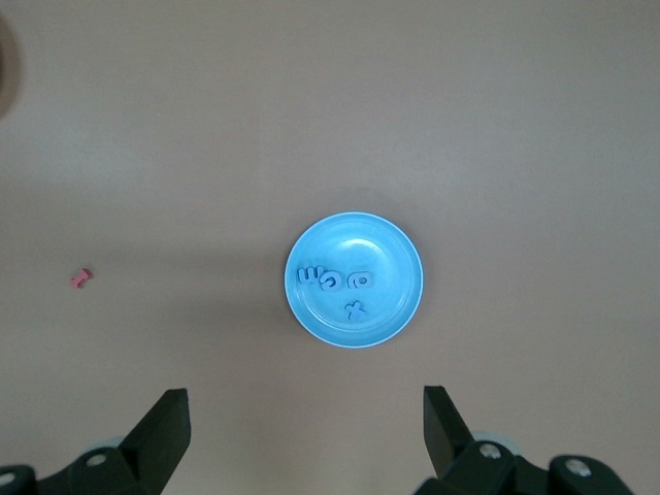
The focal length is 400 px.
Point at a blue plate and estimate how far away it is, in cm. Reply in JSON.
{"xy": [354, 275], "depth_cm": 58.9}
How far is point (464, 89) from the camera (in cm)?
55.9
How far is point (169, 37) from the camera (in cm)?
57.0
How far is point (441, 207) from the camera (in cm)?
57.9
